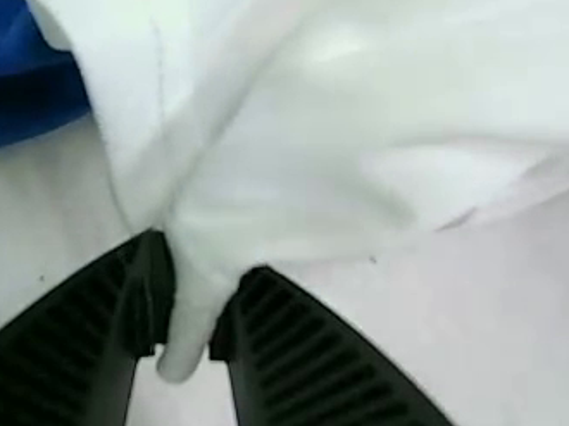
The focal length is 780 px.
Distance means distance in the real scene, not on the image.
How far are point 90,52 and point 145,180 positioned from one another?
0.99 inches

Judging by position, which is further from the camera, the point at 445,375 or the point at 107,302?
the point at 445,375

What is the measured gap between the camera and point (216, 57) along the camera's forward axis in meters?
0.14

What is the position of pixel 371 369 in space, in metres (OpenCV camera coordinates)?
(0.011, 0.020, 0.101)

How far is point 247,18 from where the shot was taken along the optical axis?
13.5 cm

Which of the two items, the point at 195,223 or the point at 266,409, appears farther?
the point at 195,223

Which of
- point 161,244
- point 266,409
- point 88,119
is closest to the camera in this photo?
point 266,409

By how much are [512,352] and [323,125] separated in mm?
85

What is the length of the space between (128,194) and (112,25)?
0.101ft

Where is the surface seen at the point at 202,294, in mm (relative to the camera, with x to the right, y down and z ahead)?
(-13, 13, 126)

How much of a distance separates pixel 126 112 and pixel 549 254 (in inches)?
3.89

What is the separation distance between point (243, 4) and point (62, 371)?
7.0 cm

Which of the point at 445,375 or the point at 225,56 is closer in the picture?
the point at 225,56

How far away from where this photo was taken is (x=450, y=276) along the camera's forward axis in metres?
0.18

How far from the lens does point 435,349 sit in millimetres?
187

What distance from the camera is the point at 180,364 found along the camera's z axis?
0.430ft

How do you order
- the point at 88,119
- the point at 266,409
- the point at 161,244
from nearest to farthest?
the point at 266,409 < the point at 161,244 < the point at 88,119

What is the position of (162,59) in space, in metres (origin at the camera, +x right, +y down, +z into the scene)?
(-0.021, -0.027, 0.135)

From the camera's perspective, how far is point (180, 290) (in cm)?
12.7

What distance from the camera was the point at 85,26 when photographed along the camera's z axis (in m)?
0.13

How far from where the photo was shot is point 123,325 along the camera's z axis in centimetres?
11.2

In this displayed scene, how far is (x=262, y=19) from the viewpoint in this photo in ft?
0.44

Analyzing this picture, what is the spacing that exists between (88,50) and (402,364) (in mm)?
105
